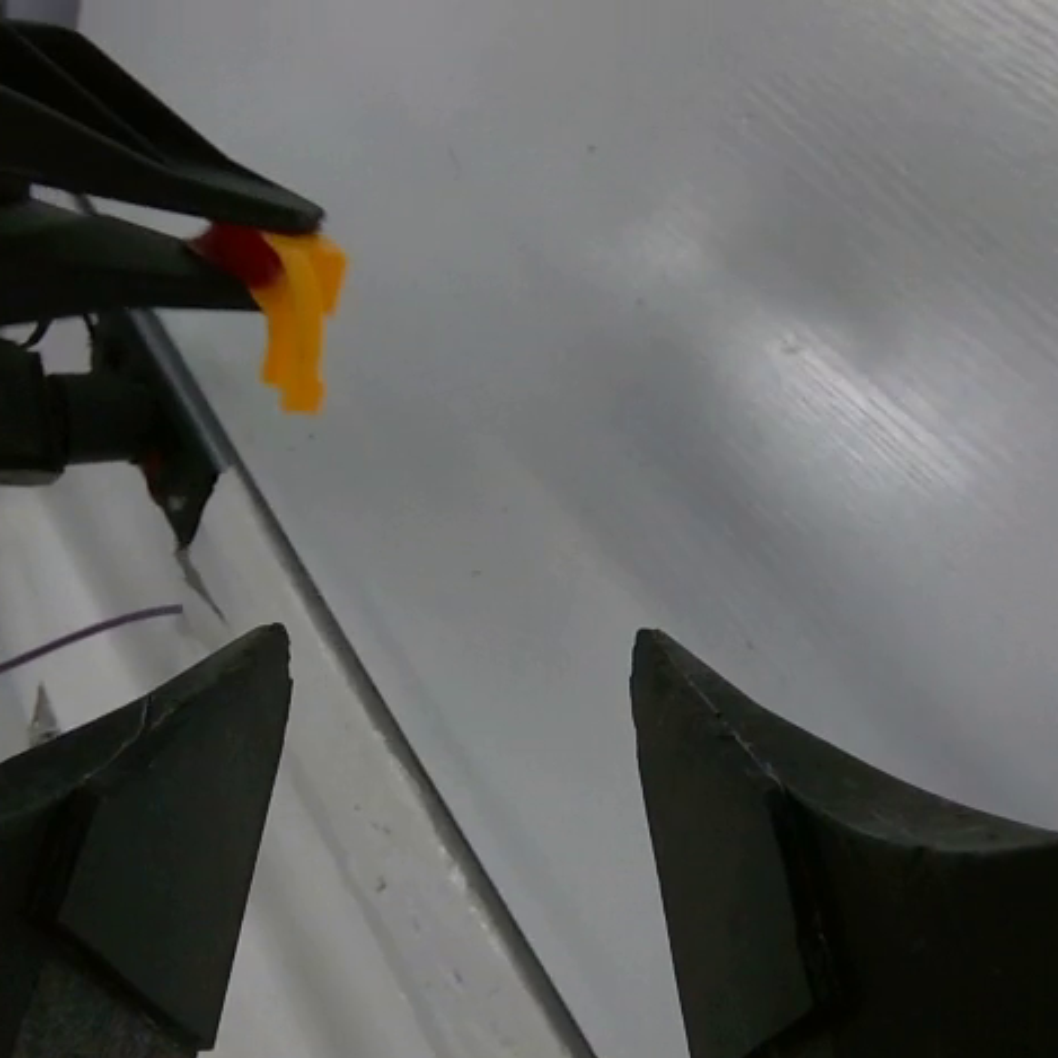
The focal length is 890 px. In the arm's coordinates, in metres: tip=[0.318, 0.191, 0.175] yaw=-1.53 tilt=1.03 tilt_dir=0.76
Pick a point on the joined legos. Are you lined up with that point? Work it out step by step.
Joined legos: at (294, 305)
Where the gripper would land, going straight down: (889, 534)
Gap right in the image ≈ -0.074 m
Gap up in the image ≈ 0.061 m
Image right, in the arm's axes = (cos(yaw), sin(yaw)) = (cos(-1.53), sin(-1.53)) = (0.041, -0.999)
Image up, in the arm's axes = (-sin(yaw), cos(yaw)) = (0.999, 0.041)
Move = gap right × image right + gap up × image up = -0.074 × (0.041, -0.999) + 0.061 × (0.999, 0.041) = (0.058, 0.076) m
New position = tip + move = (0.318, 0.191) + (0.058, 0.076) = (0.376, 0.267) m
Length of the move = √(0.058² + 0.076²) = 0.096 m
Lined up (within 0.02 m)? 0.096 ≥ 0.02, so no
